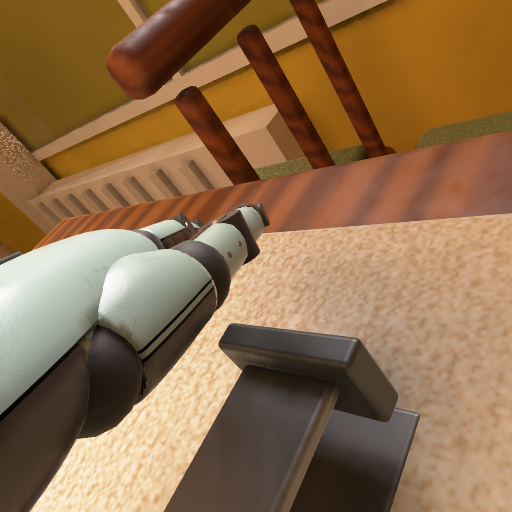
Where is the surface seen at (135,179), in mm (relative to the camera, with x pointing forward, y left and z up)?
(1688, 449, 285)

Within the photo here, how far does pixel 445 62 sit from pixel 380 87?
0.543 ft

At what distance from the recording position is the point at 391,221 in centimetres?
31.5

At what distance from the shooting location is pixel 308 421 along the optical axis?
16.0 centimetres

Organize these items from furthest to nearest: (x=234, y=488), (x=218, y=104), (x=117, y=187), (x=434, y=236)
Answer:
1. (x=117, y=187)
2. (x=218, y=104)
3. (x=434, y=236)
4. (x=234, y=488)

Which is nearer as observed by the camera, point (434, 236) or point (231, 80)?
point (434, 236)

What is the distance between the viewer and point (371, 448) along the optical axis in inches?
7.60

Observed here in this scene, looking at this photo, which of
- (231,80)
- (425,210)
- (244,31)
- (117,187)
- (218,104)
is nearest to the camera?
(425,210)

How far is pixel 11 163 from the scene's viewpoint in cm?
223.7

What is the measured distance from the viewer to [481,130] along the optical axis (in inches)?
27.23

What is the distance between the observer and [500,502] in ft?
0.510

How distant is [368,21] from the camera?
1026 mm

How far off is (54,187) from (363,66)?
169.9 centimetres

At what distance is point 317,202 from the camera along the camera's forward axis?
38.7 cm

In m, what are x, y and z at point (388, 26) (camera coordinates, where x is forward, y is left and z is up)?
(1.014, -0.296, 0.513)

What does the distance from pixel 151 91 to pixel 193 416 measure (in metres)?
0.355

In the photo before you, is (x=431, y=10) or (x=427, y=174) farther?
(x=431, y=10)

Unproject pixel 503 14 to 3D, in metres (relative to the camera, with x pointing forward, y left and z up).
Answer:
(0.891, -0.486, 0.474)

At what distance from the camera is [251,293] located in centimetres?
32.3

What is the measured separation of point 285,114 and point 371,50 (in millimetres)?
547

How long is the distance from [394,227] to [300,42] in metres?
1.006

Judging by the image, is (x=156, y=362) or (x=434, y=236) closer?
(x=156, y=362)

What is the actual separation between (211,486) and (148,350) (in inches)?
3.79
